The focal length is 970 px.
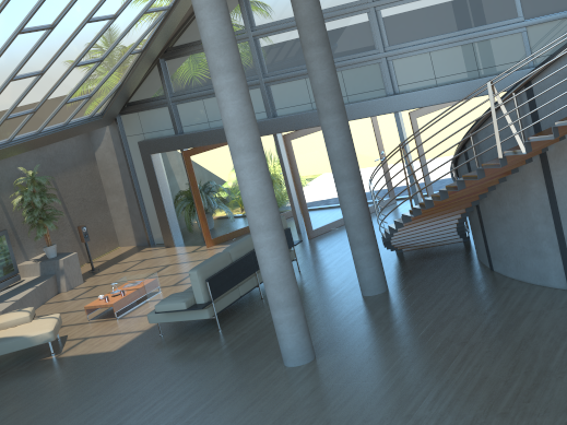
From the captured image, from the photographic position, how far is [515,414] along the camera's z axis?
28.5 ft

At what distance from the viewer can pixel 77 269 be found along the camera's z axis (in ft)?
61.8

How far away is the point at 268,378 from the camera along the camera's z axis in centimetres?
1120

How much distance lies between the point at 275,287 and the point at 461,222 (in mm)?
3475

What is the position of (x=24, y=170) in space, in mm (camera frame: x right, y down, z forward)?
(-5151, -840, 19566)

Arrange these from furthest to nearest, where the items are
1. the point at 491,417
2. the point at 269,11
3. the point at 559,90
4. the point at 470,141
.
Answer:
1. the point at 269,11
2. the point at 470,141
3. the point at 559,90
4. the point at 491,417

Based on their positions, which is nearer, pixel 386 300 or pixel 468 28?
pixel 386 300

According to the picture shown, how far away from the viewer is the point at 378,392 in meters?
9.97

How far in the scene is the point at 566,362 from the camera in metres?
9.49

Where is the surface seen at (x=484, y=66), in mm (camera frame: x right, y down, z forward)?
(3335, -2424, 15815)

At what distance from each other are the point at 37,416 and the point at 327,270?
5.13 metres

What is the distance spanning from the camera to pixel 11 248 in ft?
60.7

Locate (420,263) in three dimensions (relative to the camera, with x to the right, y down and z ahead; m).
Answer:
(2.01, 0.75, 14.27)

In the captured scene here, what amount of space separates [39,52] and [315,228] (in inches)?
230

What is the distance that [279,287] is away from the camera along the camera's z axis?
11.2 metres

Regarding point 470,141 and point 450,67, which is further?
point 450,67

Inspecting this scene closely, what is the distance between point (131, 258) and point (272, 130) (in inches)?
177

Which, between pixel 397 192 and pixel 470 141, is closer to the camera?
pixel 470 141

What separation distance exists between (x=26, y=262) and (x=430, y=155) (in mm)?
8210

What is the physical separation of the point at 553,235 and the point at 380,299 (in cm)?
265

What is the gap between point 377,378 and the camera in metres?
10.3

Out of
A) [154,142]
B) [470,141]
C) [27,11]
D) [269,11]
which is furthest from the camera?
[154,142]

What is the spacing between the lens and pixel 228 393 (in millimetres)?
11051
